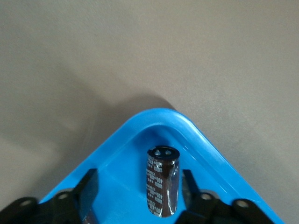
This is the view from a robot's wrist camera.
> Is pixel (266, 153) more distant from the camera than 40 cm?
nope
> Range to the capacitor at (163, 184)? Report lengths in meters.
Close to 0.145 m.
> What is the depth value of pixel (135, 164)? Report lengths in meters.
Its depth is about 0.180 m.
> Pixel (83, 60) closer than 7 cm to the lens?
nope
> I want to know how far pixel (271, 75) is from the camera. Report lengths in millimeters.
Depth: 168 mm.
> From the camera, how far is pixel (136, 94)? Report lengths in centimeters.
About 16.5 cm.
